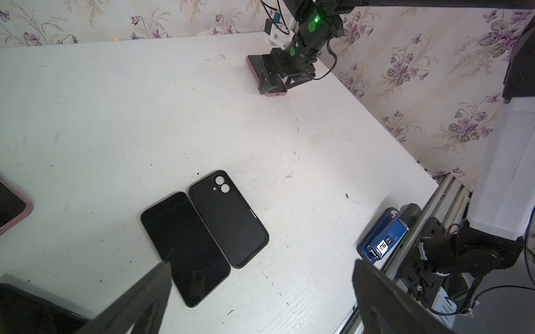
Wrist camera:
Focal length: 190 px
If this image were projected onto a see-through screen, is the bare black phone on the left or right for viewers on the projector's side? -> left
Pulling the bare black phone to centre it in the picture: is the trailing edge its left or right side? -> left
